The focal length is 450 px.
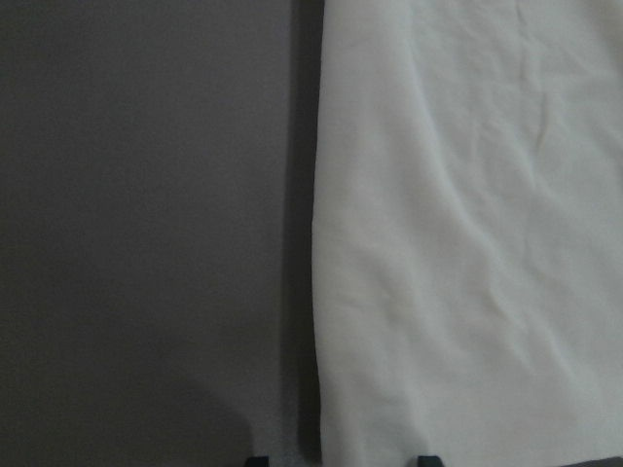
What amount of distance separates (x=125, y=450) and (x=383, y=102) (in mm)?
143

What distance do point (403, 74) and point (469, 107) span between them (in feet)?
0.11

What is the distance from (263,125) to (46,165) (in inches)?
2.69

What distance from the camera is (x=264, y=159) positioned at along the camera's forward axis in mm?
156

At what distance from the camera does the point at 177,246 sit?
0.14 meters

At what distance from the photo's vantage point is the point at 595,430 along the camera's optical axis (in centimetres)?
18.6

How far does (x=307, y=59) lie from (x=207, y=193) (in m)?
0.06

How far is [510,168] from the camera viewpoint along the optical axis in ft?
0.61

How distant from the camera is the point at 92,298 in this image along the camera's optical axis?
13.6cm

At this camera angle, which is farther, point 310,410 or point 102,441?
point 310,410

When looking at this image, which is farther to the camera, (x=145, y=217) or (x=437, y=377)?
(x=437, y=377)

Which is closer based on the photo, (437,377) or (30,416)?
(30,416)

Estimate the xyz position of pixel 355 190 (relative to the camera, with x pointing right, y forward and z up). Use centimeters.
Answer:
(1.6, 16.2, 1.6)

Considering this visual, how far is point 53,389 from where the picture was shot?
0.431 ft

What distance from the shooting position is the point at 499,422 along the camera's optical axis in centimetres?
17.0

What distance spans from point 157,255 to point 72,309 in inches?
1.13

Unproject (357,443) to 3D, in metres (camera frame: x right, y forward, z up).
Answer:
(0.015, 0.153, -0.070)

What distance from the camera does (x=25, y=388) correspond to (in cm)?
12.9

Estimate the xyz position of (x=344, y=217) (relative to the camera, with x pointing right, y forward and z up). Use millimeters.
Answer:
(11, 161, 7)

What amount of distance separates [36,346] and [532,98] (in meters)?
0.20

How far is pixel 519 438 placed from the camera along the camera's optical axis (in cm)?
17.3
